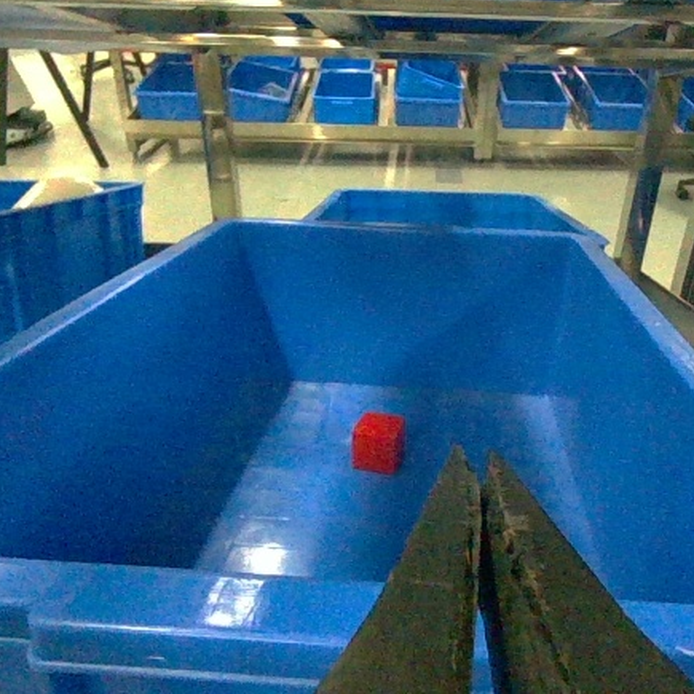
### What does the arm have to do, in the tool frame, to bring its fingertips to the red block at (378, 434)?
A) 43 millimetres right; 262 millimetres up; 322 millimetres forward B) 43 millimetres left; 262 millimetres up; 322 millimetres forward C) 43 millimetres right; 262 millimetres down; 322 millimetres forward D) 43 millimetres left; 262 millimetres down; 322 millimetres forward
D) 43 millimetres left; 262 millimetres down; 322 millimetres forward

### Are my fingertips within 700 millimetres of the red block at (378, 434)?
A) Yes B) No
A) Yes

